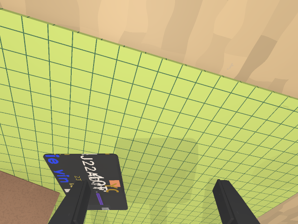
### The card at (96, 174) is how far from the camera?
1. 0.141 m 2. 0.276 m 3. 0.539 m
1

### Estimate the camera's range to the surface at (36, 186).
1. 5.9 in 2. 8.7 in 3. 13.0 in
1

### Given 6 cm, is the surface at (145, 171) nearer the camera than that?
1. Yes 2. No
2

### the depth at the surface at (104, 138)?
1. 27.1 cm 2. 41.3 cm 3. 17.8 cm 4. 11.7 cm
4

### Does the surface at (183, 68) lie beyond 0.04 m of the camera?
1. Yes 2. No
1

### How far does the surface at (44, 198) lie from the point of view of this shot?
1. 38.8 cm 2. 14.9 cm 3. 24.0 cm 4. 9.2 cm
2

